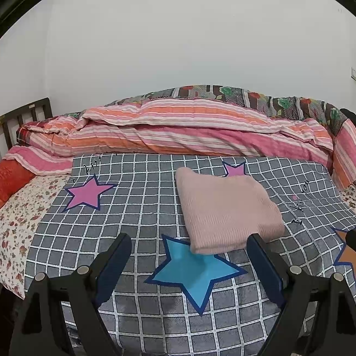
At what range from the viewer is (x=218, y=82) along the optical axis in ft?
2.213

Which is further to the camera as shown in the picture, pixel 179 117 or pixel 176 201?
pixel 179 117

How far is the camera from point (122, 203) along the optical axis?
420 millimetres

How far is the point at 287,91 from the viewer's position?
614 millimetres

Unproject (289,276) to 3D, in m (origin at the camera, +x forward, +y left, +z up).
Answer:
(0.059, -0.055, -0.048)

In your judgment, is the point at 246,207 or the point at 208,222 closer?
the point at 208,222

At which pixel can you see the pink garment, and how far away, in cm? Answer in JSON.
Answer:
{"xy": [227, 211], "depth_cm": 32.1}

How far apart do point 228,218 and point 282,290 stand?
0.829 feet

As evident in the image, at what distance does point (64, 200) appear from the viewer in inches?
16.66

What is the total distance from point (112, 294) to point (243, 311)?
225mm

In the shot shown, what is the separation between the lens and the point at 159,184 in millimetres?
503

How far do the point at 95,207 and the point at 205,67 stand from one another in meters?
0.723

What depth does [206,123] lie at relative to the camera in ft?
1.815

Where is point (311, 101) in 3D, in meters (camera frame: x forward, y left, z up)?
(0.537, -0.601, 0.373)

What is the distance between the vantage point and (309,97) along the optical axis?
1.936 ft

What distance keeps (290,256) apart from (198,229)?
20.1cm

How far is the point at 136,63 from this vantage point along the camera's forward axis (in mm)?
701

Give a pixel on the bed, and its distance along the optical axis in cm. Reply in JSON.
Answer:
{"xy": [138, 223], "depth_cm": 35.9}

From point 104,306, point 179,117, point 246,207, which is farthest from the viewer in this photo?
point 179,117
